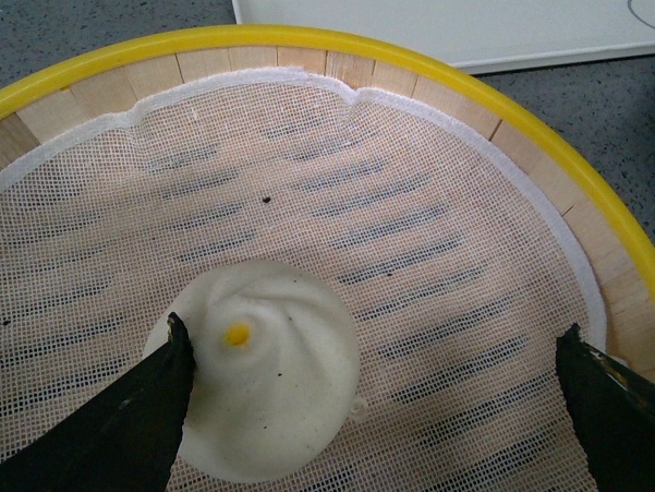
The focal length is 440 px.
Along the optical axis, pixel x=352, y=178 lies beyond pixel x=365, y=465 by 4.4 centimetres.
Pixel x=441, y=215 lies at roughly 15.8 centimetres from the camera.
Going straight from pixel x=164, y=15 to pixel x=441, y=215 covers 19.7 centimetres.
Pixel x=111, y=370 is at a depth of 12.5 centimetres.
